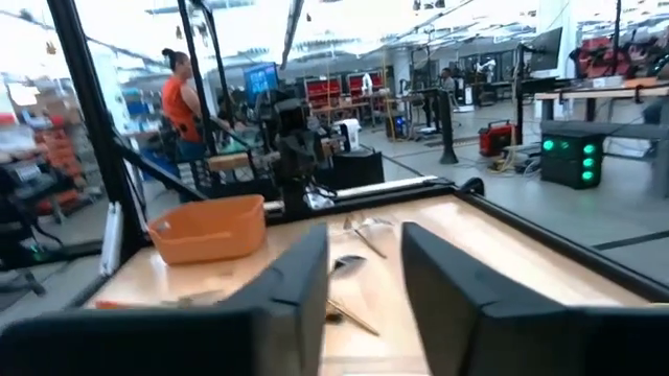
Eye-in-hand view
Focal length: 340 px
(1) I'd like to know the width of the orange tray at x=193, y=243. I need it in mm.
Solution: 201 millimeters
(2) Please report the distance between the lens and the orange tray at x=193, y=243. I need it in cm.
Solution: The camera is 61.0 centimeters from the orange tray at x=193, y=243.
